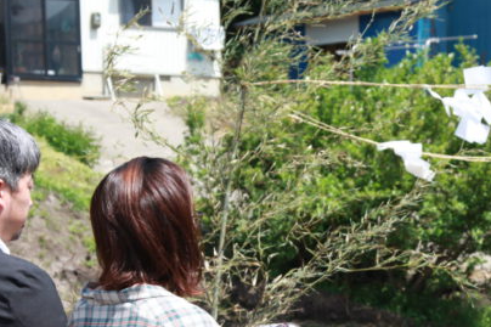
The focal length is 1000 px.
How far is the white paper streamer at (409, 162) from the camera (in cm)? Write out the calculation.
Edges: (382, 142), (432, 181)
Actual span ≈ 27.6 cm
Span in the image = sqrt((432 - 382)^2 + (181 - 142)^2) = 63 px
Depth = focal length * actual span / span in the image = 1000 * 27.6 / 63 = 438.1 cm
